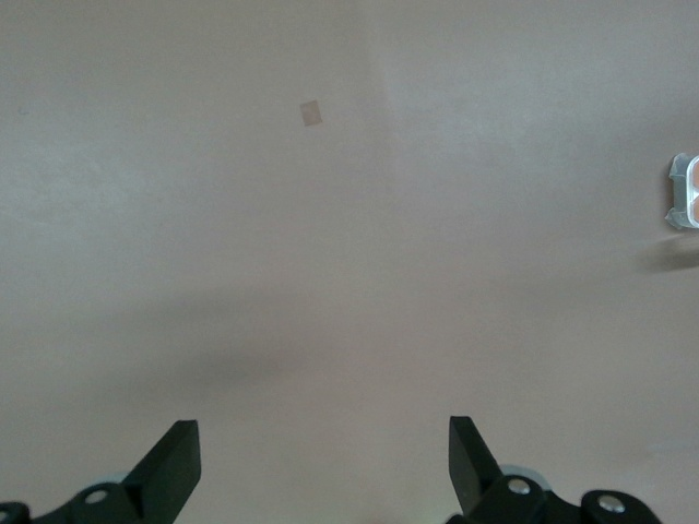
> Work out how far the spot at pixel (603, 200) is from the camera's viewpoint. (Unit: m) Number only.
0.584
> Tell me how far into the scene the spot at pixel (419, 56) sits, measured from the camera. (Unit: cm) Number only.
54.8
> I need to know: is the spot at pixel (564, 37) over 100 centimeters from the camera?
no
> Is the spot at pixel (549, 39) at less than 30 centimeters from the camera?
no
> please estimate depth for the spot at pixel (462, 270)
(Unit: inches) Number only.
23.4
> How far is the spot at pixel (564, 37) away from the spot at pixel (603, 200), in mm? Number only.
223
